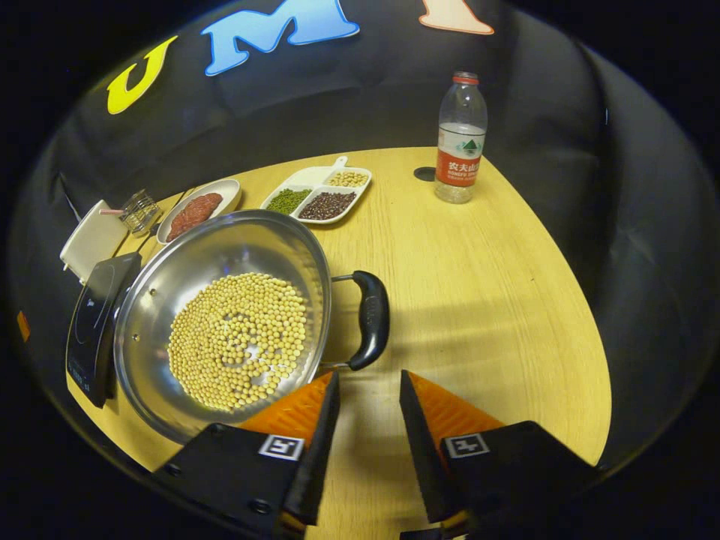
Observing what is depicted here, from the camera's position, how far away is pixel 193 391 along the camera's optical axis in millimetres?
179

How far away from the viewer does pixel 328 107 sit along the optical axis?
41.5cm

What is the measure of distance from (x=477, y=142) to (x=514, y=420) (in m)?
0.343

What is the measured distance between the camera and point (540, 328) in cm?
18.1

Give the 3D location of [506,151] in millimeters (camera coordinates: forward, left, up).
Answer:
(444, -355, 336)

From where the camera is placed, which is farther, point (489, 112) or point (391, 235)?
point (489, 112)

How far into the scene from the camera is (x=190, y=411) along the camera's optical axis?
0.153 m

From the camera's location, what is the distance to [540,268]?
0.746 ft

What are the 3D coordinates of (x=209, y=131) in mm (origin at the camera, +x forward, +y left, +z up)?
(425, 385, 400)

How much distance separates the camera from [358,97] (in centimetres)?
39.5

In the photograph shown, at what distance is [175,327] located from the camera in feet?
0.761

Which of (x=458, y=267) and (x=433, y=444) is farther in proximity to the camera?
(x=458, y=267)

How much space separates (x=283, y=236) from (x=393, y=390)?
194mm

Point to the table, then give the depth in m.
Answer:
(487, 301), 0.214 m

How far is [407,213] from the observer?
0.318 metres

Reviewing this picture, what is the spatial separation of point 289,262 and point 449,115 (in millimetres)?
276

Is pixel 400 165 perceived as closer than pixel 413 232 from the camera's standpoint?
No

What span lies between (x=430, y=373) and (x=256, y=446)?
0.158 m
